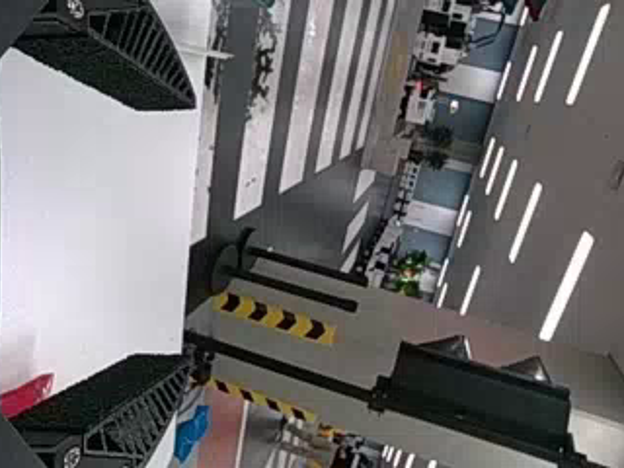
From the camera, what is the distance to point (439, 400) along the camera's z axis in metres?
1.700

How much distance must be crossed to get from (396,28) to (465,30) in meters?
3.416

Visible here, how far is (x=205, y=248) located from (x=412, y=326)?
144.1cm

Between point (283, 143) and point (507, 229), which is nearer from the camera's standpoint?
point (283, 143)

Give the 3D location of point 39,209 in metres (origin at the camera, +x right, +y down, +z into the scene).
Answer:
(-0.260, -0.024, 0.430)

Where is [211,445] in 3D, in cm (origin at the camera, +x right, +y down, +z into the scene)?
(-79.3, 169.4, 346.2)

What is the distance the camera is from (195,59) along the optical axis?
594 mm

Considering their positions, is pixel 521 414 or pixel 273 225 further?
pixel 273 225

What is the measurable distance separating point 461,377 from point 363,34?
3931 mm

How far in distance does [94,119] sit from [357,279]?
2561mm

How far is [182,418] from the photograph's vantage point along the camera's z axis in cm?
271.2

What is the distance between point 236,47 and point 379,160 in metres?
4.854

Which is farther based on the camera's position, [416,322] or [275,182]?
[275,182]

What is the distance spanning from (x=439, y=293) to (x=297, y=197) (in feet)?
34.250

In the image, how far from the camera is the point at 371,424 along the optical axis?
267.4 cm

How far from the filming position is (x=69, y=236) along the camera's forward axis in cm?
47.3

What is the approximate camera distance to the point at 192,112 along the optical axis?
2.030 feet

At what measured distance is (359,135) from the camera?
5855mm

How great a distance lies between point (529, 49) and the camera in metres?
10.073

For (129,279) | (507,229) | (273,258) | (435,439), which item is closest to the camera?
(129,279)

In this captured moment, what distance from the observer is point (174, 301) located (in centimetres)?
72.0

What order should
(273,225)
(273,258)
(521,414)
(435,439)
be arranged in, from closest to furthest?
(521,414)
(435,439)
(273,258)
(273,225)

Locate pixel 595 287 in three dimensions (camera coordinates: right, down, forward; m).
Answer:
(2.394, 0.455, 3.338)
